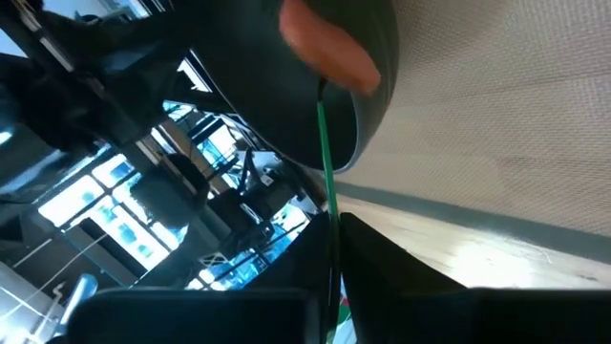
**Question:** please estimate depth for point x=68, y=246
(in centimeters)
**Answer:** 343.5 centimeters

**Question:** How far from point x=68, y=246 is point x=484, y=233, in centimeters?
**Answer:** 432.6 centimeters

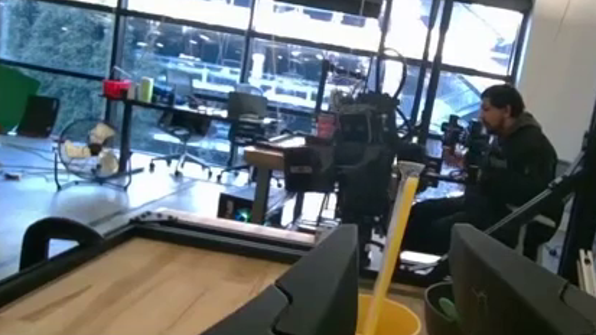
**Question:** please estimate depth for point x=74, y=64
(in centimeters)
**Answer:** 509.3 centimeters

**Question:** How far from point x=142, y=293 is point x=277, y=88, in centimeters?
**Answer:** 426.4 centimeters

